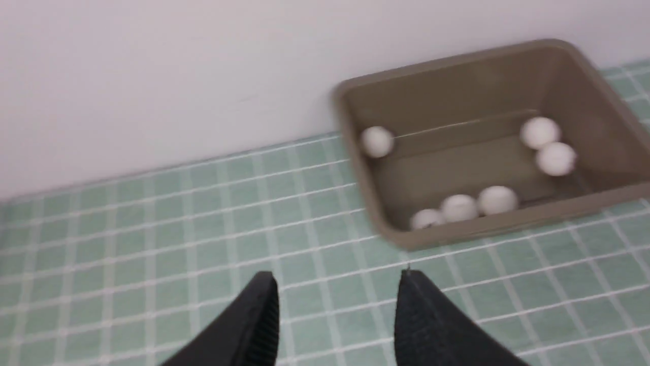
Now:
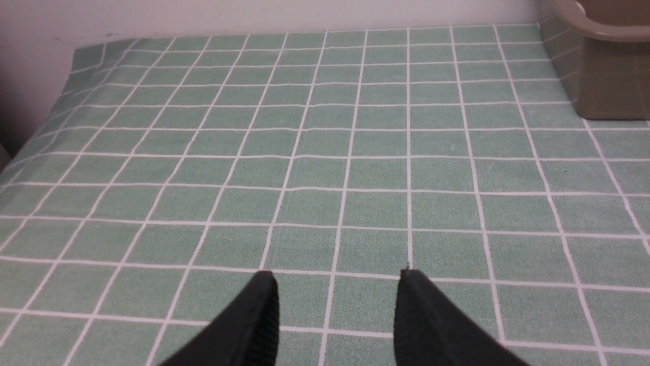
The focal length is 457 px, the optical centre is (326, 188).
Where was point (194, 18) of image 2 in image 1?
[46, 185]
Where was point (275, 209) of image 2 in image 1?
out of view
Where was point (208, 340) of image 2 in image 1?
on the gripper
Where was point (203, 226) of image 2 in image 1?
out of view
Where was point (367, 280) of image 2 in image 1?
out of view
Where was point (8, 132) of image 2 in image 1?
out of view
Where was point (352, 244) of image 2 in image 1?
out of view
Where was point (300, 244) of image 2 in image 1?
out of view
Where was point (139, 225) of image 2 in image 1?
out of view
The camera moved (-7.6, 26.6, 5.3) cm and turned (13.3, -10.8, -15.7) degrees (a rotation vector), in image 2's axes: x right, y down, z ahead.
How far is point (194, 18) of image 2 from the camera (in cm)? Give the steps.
Same point in image 1: (46, 185)
Lens distortion: small
With the camera's turn undone = (46, 185) rotated by (-13.3, 10.8, 15.7) degrees = (147, 228)
Shift in y = 228 - 18 = 210 px
Pixels from centre = 228 - 188 = 40 px
Depth = (focal length * move down - pixels from centre * move ahead) / shift = (457 * 26.6 - 40 * 5.3) / 210 = (12156.2 - 212) / 210 = 11944.2 / 210 = 56.9 cm
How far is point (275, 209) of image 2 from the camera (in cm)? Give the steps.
Same point in image 1: out of view, so can't triangulate
Depth by eye: about 34.0 cm
